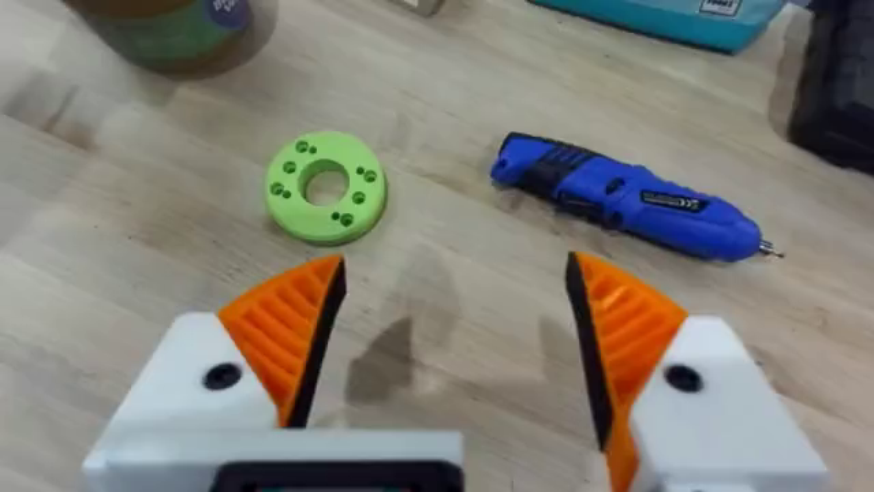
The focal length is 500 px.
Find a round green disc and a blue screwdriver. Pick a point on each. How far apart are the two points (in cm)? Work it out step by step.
Round green disc: pixel (325, 151), depth ≈ 37.9 cm
Blue screwdriver: pixel (598, 189), depth ≈ 36.6 cm
Offset across the image ≈ 20.5 cm
Depth offset = 37.9 - 36.6 = 1.3 cm
Straight-line distance = √(offset across the image² + depth offset²) = √(20.5² + 1.3²) = 20.5 cm
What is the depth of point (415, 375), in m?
0.36
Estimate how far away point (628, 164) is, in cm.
37.8
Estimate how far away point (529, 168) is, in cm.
37.2
